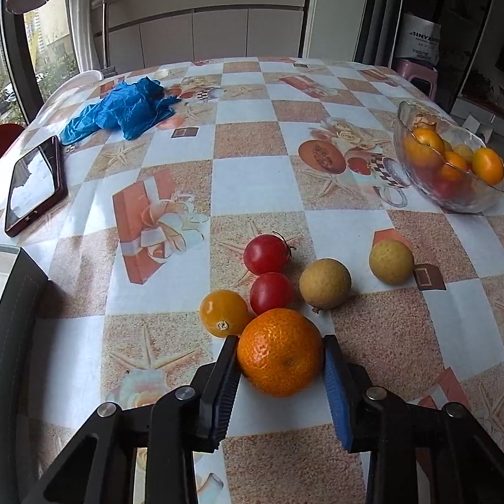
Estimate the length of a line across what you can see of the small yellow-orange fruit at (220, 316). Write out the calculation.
Physical size ≈ 2.3 cm
Opposite edges: (209, 333), (238, 294)
Size in pixels = √((238 - 209)² + (333 - 294)²) = 49 px
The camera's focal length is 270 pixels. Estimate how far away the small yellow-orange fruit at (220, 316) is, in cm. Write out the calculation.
Distance = focal length × physical size / size in pixels = 270 × 2.3 / 49 = 12.7 cm
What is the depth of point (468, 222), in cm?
19.7
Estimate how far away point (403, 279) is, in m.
0.145
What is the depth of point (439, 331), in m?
0.142
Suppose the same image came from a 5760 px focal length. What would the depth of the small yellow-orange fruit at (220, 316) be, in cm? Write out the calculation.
Distance = focal length × physical size / size in pixels = 5760 × 2.3 / 49 = 270.4 cm
